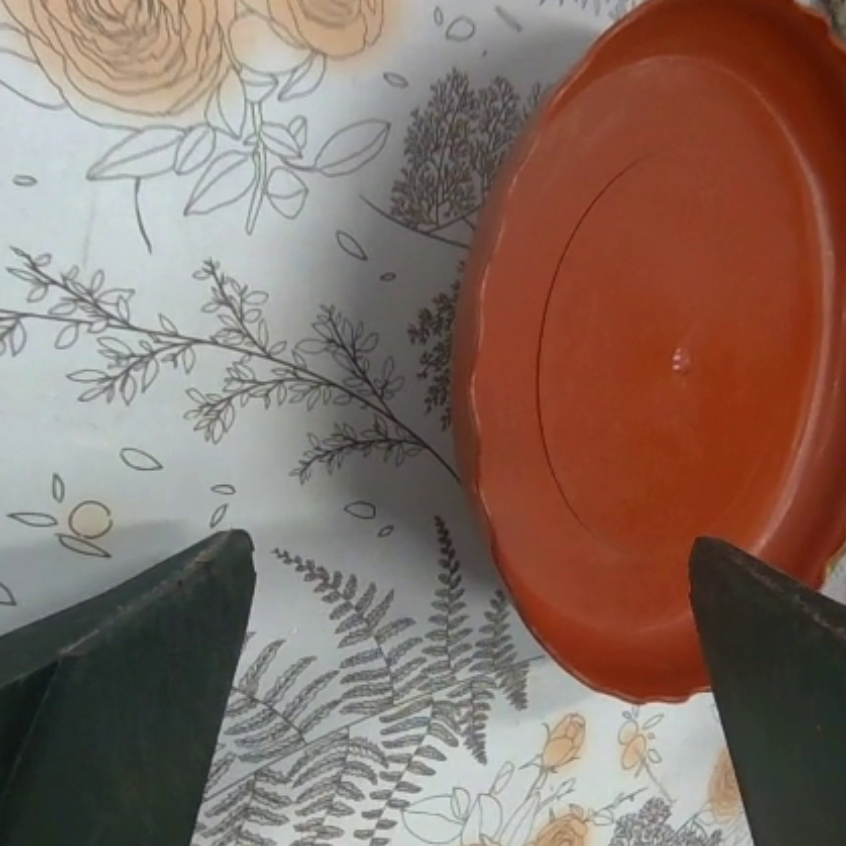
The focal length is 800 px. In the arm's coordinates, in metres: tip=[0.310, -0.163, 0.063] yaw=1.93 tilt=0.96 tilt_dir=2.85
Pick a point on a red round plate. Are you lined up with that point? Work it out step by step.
Red round plate: at (679, 324)
Going straight down, the gripper lands at: (345, 511)
Gap right in the picture ≈ 0.083 m
Gap up in the picture ≈ 0.042 m
Picture right, in the arm's axes = (cos(yaw), sin(yaw)) = (cos(1.93), sin(1.93)) = (-0.352, 0.936)
Picture up, in the arm's axes = (-sin(yaw), cos(yaw)) = (-0.936, -0.352)
Move = gap right × picture right + gap up × picture up = 0.083 × (-0.352, 0.936) + 0.042 × (-0.936, -0.352) = (-0.069, 0.063) m
Target = tip + move = (0.310, -0.163) + (-0.069, 0.063) = (0.241, -0.100) m
Length of the move = √((-0.069)² + 0.063²) = 0.093 m
Lined up (within 0.02 m)? 0.093 ≥ 0.02, so no
